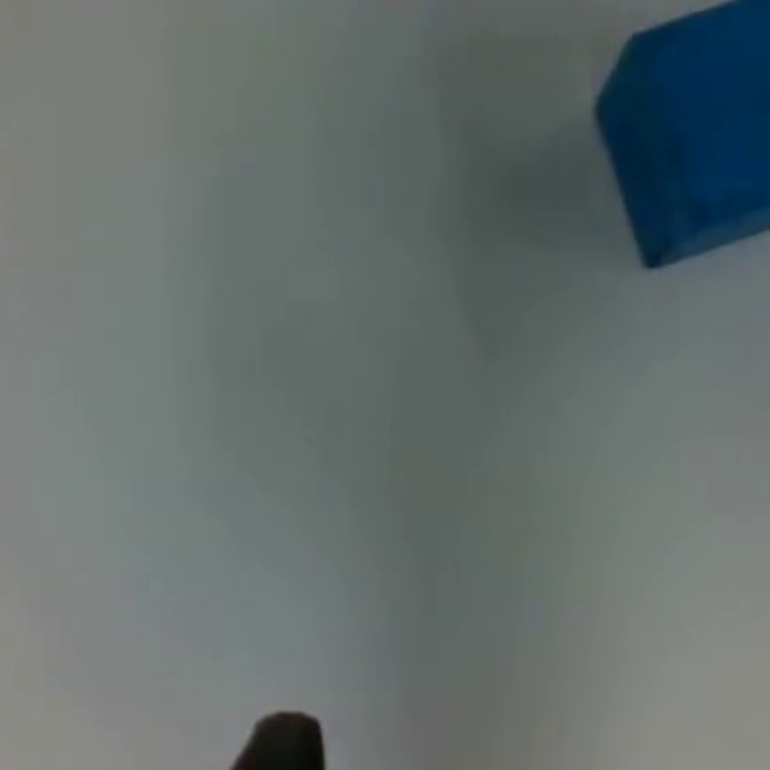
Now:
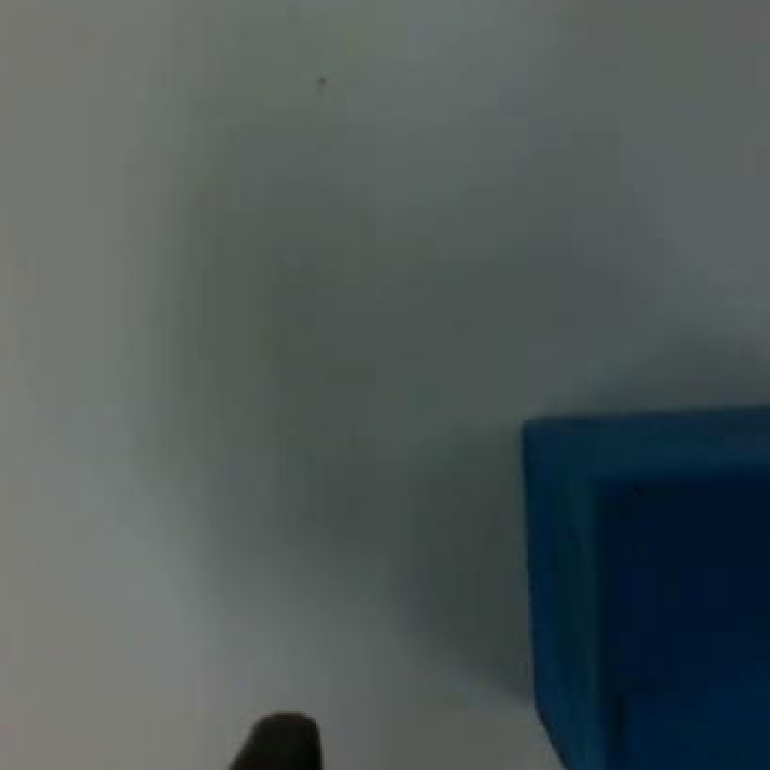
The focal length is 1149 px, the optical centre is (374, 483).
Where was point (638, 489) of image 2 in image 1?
[646, 44]
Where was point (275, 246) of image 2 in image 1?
[428, 65]
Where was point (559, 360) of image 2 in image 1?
[598, 80]
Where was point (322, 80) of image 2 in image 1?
out of view
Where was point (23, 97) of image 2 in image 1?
[282, 28]
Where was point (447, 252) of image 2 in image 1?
[520, 41]
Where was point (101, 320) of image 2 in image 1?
[347, 130]
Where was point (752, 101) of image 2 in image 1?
out of view
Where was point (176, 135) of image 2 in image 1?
[363, 23]
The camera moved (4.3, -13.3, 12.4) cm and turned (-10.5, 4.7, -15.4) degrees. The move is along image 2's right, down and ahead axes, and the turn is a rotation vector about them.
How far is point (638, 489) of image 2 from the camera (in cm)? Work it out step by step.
Match in image 1: (646, 44)
Lens distortion: small
With the camera's turn undone = (646, 44) rotated by (10.5, -4.7, 15.4) degrees = (710, -118)
Shift in y = -118 - 489 = -607 px
Pixels from centre = -118 - 483 = -601 px
Depth = (focal length * move down - pixels from centre * move ahead) / shift = (1149 * (-13.3) - (-601) * 12.4) / (-607) = (-15281.7 - (-7452.4)) / (-607) = -7829.3 / (-607) = 12.9 cm
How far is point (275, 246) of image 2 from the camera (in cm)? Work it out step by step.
Match in image 1: (428, 65)
Lens distortion: small
With the camera's turn undone = (428, 65) rotated by (10.5, -4.7, 15.4) degrees = (483, -168)
Shift in y = -168 - 246 = -414 px
Pixels from centre = -168 - 483 = -651 px
Depth = (focal length * move down - pixels from centre * move ahead) / shift = (1149 * (-13.3) - (-651) * 12.4) / (-414) = (-15281.7 - (-8072.4)) / (-414) = -7209.3 / (-414) = 17.4 cm
